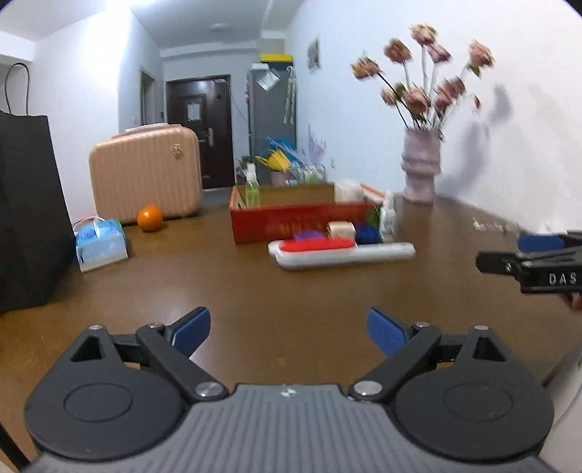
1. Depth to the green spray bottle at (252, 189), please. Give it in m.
0.641 m
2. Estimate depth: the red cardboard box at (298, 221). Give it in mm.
504 mm
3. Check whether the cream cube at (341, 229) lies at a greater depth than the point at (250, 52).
no
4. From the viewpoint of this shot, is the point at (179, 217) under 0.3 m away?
no
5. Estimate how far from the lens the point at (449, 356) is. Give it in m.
0.079 m
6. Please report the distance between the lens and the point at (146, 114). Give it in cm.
334.0 cm
